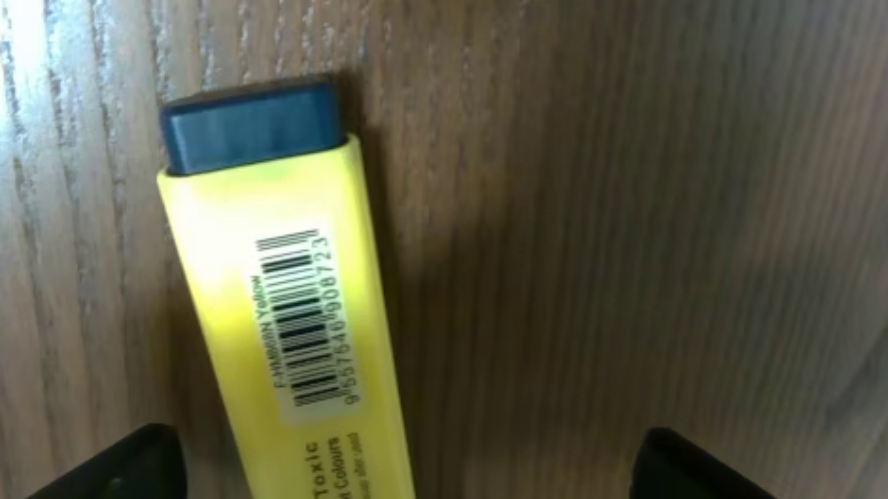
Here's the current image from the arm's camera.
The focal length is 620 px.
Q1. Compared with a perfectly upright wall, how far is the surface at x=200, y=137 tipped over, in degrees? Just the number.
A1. 72

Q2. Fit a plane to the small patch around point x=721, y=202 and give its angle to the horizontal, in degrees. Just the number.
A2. 0

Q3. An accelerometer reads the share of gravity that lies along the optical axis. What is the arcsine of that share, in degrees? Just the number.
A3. 63

